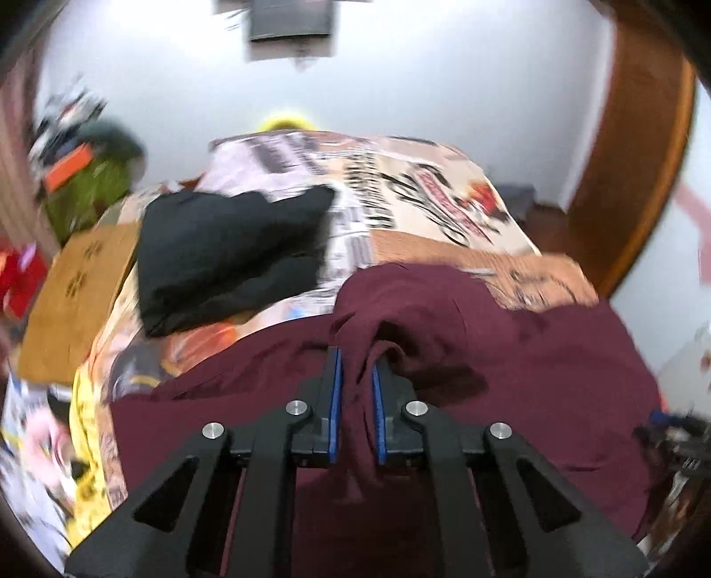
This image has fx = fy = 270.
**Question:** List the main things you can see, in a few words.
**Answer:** Maroon cloth, folded black cloth, patterned bedding, cardboard, gripper jaws

**Question:** Distance from camera to pixel <471, 78> minus distance to the folded black garment at <222, 254>: what is it? (in centimeters) Round it. Answer in a sentence.
**Answer:** Pixel <471, 78> sits deeper in the scene than the folded black garment at <222, 254>, by 83 cm.

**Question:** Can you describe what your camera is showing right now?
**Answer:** Your two gripper jaws are at a maroon piece of fabric spread over a patterned surface, with a folded black cloth and a cluttered room beyond.

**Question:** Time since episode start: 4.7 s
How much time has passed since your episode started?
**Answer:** 4.7 seconds have passed since the episode started.

**Question:** What's the camera depth reading for the shirt at <555, 378>? (in centimeters) Round it. Answer in a sentence.
**Answer:** In camera coordinates, the shirt at <555, 378> has a depth of 18 cm.

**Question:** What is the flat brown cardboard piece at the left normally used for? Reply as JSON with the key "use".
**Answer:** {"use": "packaging or boxing things up"}

